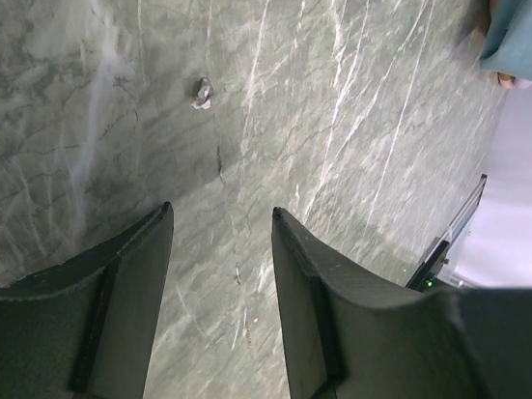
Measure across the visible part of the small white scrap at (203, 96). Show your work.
Physical size ≈ 1.0 cm
Edges: (199, 108), (210, 83)
Apparent size = √((210 - 199)² + (108 - 83)²) = 27 px
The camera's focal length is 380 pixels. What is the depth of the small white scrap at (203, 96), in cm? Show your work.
Depth = focal length · physical size / apparent size = 380 · 1.0 / 27 = 14.1 cm
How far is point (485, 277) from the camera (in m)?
0.826
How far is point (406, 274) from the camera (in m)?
0.525
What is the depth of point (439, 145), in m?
0.408
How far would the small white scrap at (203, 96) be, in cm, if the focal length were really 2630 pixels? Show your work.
Depth = focal length · physical size / apparent size = 2630 · 1.0 / 27 = 97.4 cm
